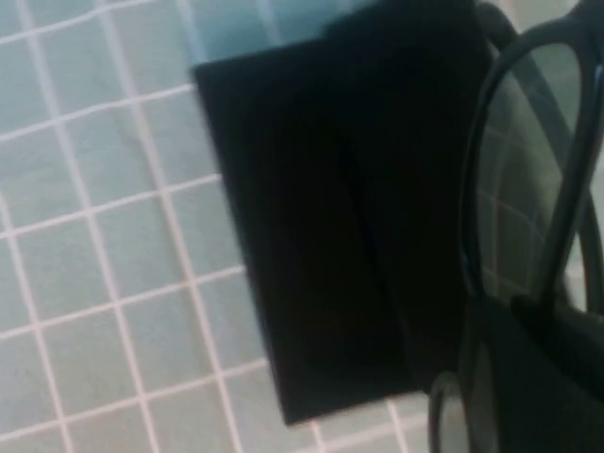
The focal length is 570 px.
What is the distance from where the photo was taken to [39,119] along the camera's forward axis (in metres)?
0.28

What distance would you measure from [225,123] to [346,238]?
3.29 inches

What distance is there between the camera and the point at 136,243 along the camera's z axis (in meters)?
0.28

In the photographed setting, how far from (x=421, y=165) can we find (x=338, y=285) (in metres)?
0.07

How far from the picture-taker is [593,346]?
89mm

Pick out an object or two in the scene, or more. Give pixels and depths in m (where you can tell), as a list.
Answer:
- glasses (528,216)
- dark case (348,216): 0.285 m

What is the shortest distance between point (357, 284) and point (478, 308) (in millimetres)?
169

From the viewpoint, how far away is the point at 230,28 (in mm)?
287

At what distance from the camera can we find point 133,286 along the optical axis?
0.28m

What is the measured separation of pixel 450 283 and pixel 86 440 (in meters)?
0.19

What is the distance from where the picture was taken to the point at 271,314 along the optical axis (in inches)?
11.16

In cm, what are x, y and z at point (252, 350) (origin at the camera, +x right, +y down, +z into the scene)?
(-2.4, 5.6, 28.4)

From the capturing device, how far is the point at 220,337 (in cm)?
28.3

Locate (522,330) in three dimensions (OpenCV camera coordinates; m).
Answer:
(0.036, 0.015, 0.093)

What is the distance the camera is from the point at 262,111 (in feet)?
0.94
